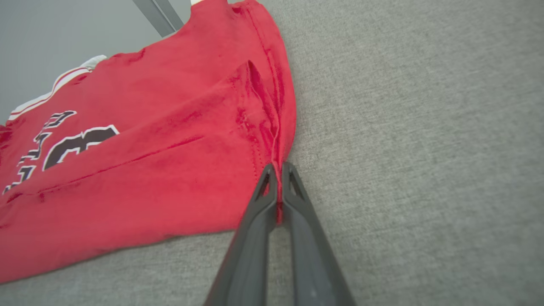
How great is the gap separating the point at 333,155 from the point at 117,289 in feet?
0.437

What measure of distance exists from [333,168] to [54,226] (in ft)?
0.586

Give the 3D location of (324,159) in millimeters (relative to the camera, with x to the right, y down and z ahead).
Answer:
(27, 3, 106)

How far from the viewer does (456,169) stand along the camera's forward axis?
0.284ft

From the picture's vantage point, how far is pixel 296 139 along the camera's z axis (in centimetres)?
11.7

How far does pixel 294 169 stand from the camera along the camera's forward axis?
0.316ft

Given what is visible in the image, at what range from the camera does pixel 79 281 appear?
11.6cm

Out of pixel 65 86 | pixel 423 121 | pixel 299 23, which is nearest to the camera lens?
pixel 423 121

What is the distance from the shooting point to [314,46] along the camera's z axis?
153mm

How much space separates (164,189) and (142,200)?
1.5 centimetres

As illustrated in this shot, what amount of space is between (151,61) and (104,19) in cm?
51.2

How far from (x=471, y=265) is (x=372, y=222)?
35 mm

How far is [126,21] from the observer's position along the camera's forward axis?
1.764 feet

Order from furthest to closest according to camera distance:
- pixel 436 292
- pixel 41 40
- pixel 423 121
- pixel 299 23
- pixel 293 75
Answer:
pixel 41 40, pixel 299 23, pixel 293 75, pixel 423 121, pixel 436 292

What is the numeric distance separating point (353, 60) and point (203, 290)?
0.504 feet

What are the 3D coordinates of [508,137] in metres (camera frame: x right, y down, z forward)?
(0.102, -0.007, 0.086)

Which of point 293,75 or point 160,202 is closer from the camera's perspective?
point 160,202

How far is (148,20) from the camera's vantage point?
54.2 cm

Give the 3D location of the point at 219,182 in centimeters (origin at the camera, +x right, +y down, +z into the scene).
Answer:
(-2.8, 1.6, 11.3)

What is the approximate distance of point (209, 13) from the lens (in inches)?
7.61

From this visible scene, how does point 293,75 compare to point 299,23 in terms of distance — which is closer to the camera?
point 293,75

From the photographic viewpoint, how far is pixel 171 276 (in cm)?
10.2

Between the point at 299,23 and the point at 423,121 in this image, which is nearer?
the point at 423,121
